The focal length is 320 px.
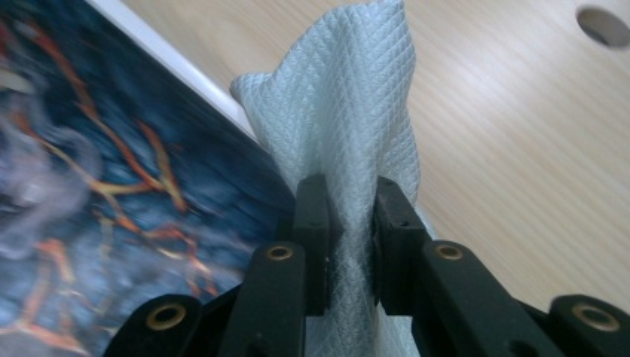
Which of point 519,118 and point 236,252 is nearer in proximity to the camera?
point 236,252

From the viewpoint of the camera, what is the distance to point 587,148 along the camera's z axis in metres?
0.21

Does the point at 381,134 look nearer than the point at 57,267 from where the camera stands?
Yes

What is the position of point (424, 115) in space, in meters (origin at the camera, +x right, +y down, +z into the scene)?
(0.070, -0.040, 0.204)

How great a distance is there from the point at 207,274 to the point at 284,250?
8.3 cm

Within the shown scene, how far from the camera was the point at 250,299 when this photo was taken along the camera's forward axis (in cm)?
5.4

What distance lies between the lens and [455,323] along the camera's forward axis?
0.05 meters

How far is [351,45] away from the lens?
0.275 feet

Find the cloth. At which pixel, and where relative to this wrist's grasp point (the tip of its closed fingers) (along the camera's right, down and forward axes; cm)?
(349, 112), offset (0.1, -2.4, -2.7)

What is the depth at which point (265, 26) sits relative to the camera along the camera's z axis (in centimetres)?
21.5

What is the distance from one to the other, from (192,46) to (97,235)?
0.12m

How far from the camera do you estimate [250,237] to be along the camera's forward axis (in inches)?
5.37

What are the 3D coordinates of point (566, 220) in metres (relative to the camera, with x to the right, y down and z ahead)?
(0.149, 0.025, 0.188)

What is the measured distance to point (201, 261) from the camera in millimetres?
138

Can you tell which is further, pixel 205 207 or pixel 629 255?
pixel 629 255

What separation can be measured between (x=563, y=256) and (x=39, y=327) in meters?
0.25

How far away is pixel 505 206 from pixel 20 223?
23.9cm

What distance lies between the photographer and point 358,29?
0.271 feet
